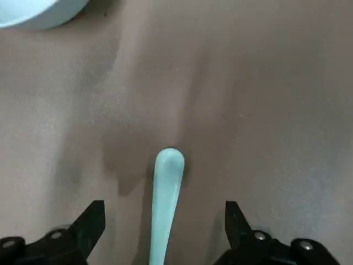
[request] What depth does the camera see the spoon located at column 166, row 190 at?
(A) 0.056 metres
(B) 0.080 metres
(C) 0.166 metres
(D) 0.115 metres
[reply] C
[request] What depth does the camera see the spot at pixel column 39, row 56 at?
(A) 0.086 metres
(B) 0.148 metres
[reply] B
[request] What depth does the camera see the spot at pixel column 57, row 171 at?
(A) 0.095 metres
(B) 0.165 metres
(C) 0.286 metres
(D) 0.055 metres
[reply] B
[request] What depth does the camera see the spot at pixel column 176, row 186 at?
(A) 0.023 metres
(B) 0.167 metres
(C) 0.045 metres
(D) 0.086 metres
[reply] B
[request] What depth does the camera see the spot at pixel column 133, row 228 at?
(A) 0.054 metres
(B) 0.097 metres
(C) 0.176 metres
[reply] C
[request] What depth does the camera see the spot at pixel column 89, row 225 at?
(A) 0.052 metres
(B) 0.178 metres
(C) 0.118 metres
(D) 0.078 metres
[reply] C
